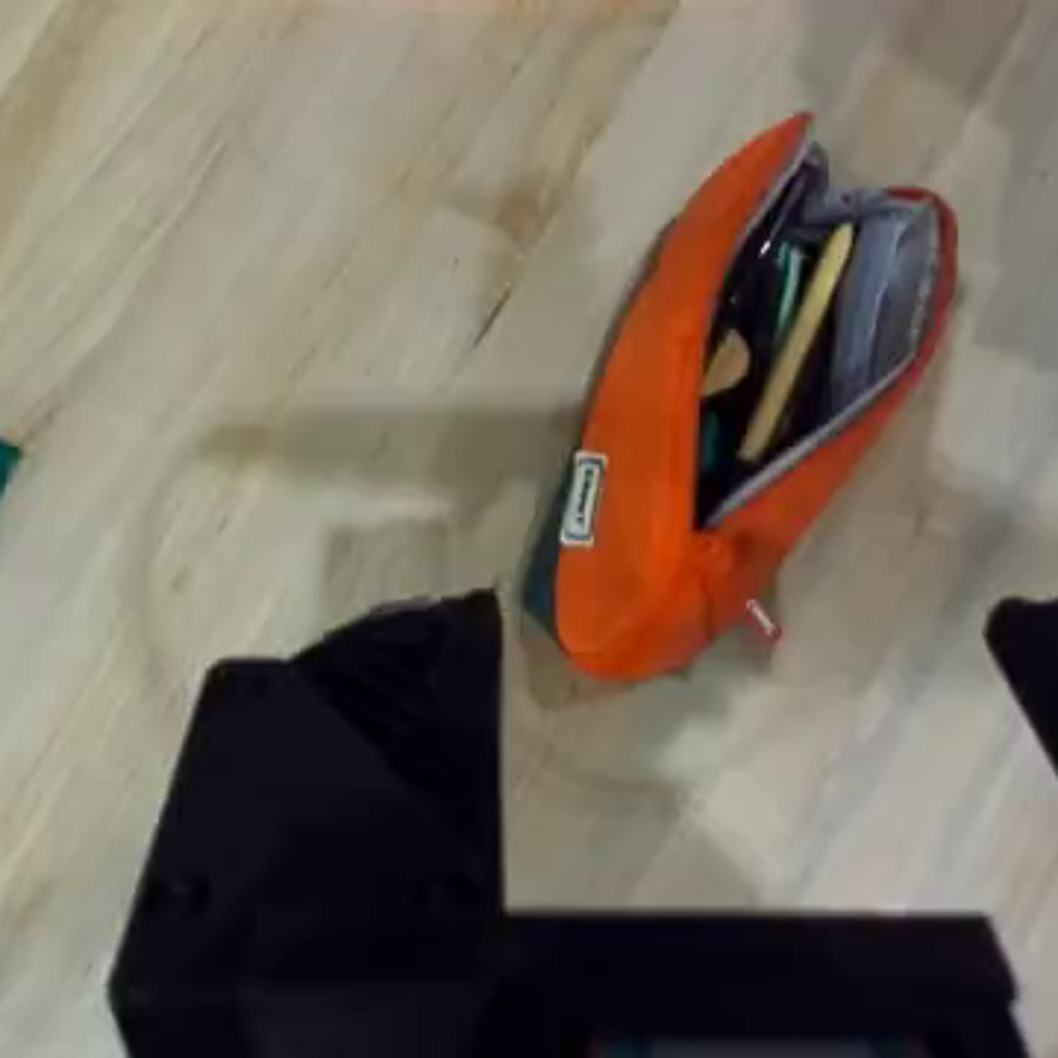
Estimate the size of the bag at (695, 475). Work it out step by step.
Actual size ≈ 22.4 cm
Edges: (586, 668), (856, 192)
Size in the image = √((856 - 586)² + (668 - 192)²) = 547 px
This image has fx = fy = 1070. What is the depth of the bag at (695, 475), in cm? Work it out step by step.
Depth = focal length · actual size / size in the image = 1070 · 22.4 / 547 = 43.8 cm
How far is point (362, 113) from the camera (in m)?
0.467
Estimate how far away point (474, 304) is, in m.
0.467
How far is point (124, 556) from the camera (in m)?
0.455
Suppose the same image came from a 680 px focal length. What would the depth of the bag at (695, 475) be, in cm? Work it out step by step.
Depth = focal length · actual size / size in the image = 680 · 22.4 / 547 = 27.8 cm
